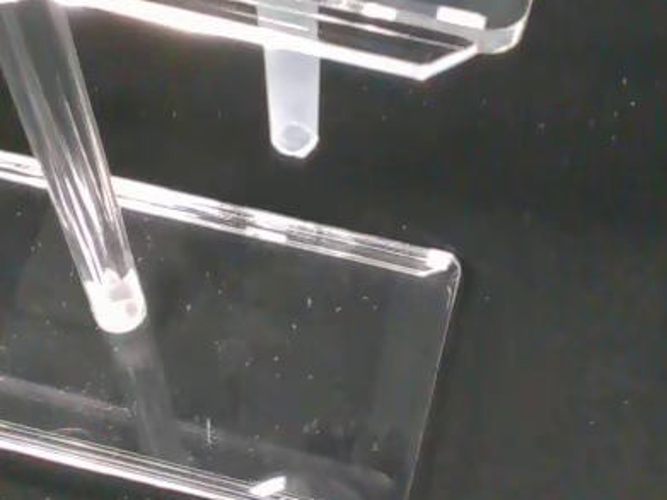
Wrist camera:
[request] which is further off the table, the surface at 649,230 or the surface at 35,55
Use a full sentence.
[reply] The one that's higher is the surface at 35,55.
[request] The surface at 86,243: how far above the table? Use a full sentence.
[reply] Relative to the table, the height of the surface at 86,243 is 2.0 inches.
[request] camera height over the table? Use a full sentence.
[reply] The camera is 11.3 inches above the table.
